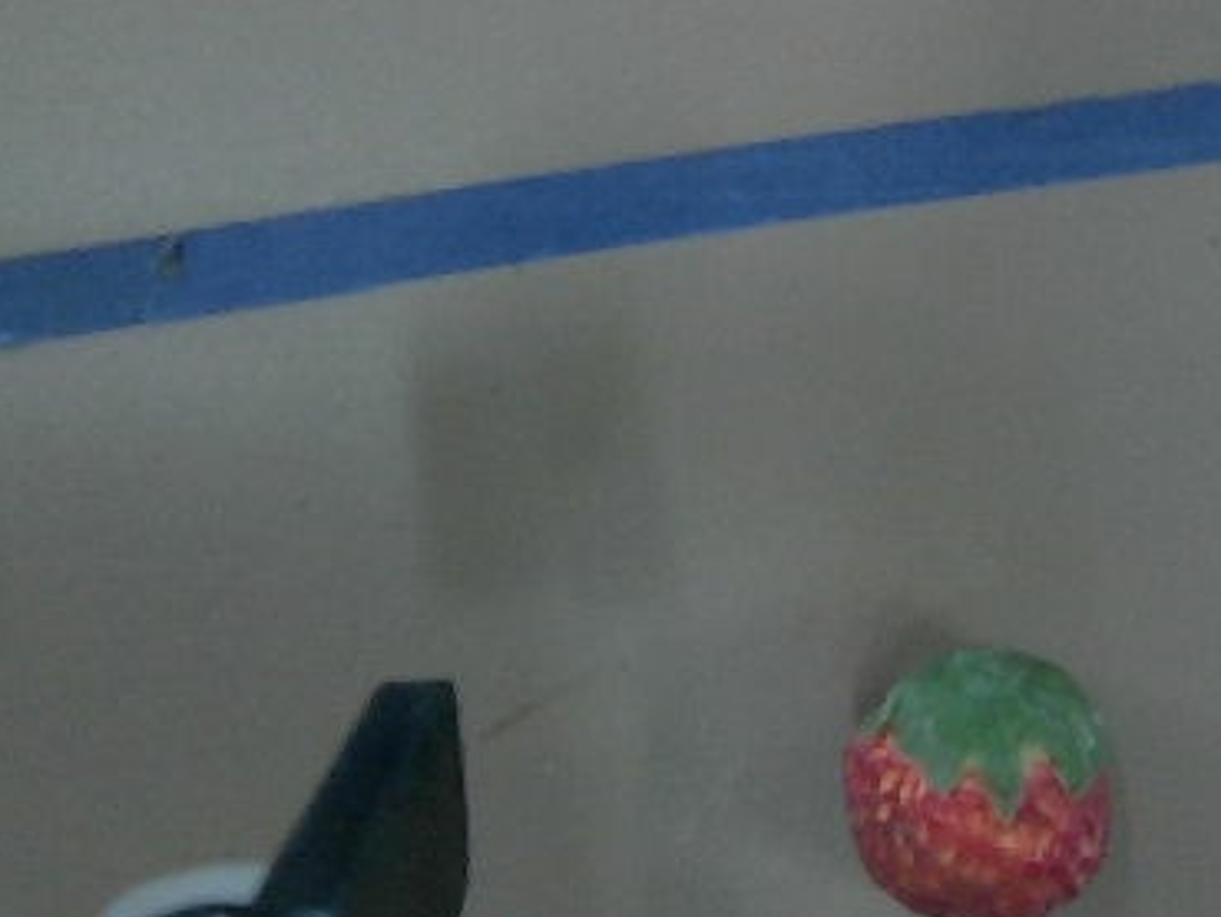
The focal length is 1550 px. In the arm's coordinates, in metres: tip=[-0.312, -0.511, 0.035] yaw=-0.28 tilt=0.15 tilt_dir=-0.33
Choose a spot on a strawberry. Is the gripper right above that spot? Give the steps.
Strawberry: at (974, 769)
Where the gripper would land: (859, 594)
Gap right in the image ≈ 0.009 m
Gap up in the image ≈ -0.012 m
Image right, in the arm's axes = (cos(yaw), sin(yaw)) = (cos(-0.28), sin(-0.28)) = (0.961, -0.276)
Image up, in the arm's axes = (-sin(yaw), cos(yaw)) = (0.276, 0.961)
Move = gap right × image right + gap up × image up = 0.009 × (0.961, -0.276) + (-0.012) × (0.276, 0.961) = (0.005, -0.014) m
New position = tip + move = (-0.312, -0.511) + (0.005, -0.014) = (-0.307, -0.525) m
Length of the move = √(0.005² + (-0.014)²) = 0.015 m
Lined up (within 0.02 m)? 0.015 < 0.02, so yes
